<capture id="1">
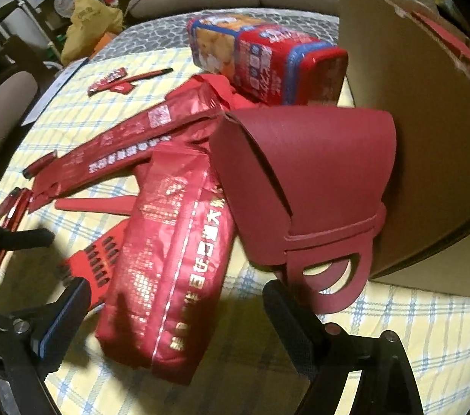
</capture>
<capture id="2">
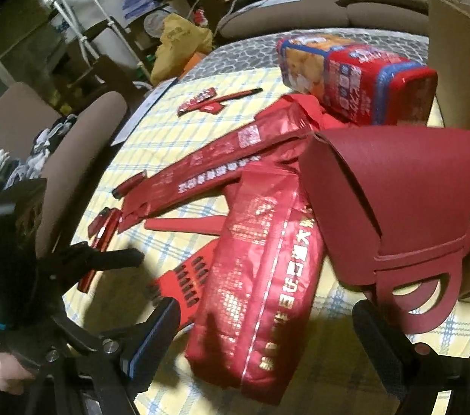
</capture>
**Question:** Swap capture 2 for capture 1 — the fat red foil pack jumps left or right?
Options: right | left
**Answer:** left

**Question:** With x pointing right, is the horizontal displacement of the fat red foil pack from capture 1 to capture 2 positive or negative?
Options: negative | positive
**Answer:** positive

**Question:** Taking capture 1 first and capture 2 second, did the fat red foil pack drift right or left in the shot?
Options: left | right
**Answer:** right

